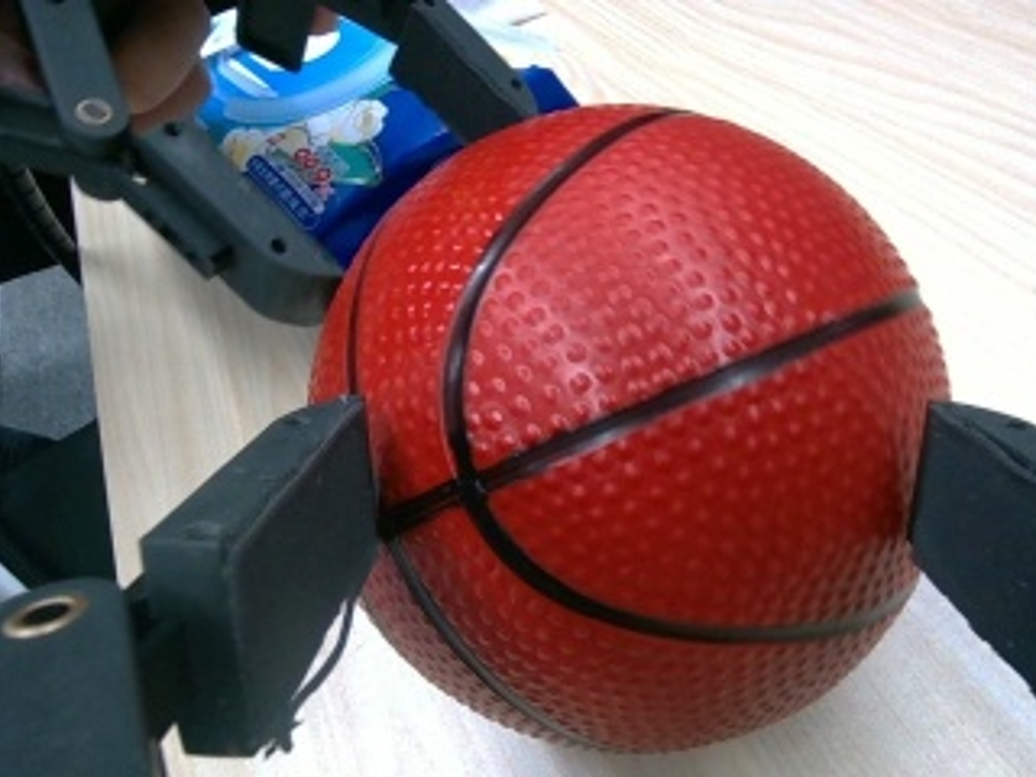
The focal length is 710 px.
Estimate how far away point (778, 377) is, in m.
0.082
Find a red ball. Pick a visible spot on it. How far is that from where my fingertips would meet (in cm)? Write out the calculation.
Where the fingertips would meet: pixel (634, 429), depth ≈ 11.2 cm
Red ball: pixel (629, 338), depth ≈ 8.0 cm
Forward = object depth - fingertip depth = 8.0 - 11.2 = -3.2 cm
Right of the fingertips ≈ -0.3 cm
Down from the fingertips ≈ -1.2 cm
Distance = √(forward² + right² + down²) = √((-3.2)² + (-0.3)² + (-1.2)²) = 3.4 cm
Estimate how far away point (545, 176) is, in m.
0.091
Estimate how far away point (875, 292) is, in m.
0.092
